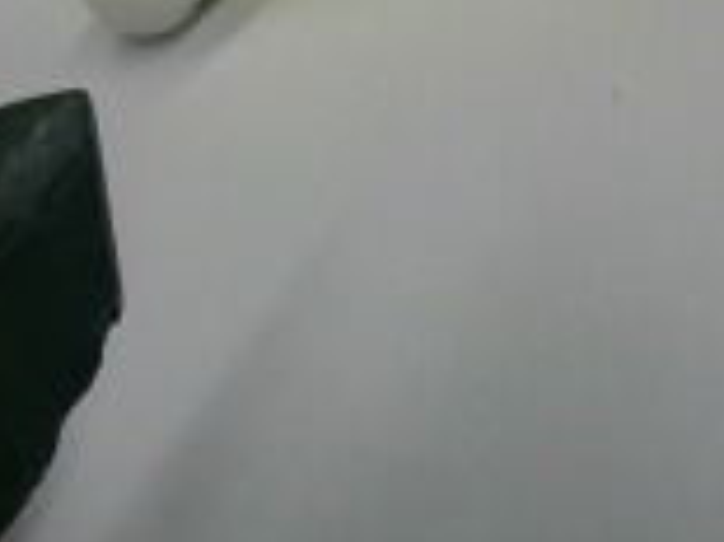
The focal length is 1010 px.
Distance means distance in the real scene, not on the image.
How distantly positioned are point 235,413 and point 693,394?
0.068 meters

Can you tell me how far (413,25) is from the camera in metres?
0.207

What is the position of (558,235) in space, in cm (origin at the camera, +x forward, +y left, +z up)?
(16.3, -3.2, 0.6)

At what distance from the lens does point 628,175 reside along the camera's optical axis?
16.6 centimetres

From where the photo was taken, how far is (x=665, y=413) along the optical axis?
0.138 meters

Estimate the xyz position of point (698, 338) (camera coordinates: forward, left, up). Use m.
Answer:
(0.144, -0.049, -0.010)

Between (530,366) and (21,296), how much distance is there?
0.084 meters

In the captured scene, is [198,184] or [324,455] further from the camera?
[198,184]

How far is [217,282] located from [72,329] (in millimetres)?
86

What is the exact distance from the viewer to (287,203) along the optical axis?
7.26 inches

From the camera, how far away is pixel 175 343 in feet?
0.563

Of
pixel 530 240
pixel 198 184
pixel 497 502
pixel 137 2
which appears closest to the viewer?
pixel 497 502

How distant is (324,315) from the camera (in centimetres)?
16.6

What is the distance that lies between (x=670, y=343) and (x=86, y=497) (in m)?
0.089

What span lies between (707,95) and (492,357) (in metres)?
0.063

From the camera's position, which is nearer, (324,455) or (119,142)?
(324,455)

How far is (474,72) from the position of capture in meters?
0.193

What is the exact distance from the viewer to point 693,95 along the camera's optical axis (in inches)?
6.80

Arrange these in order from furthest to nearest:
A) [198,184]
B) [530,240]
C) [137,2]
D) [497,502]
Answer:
[137,2], [198,184], [530,240], [497,502]

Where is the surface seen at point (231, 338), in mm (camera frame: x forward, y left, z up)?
(169, 20, -11)

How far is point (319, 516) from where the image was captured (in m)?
0.144

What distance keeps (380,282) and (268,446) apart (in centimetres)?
3.2
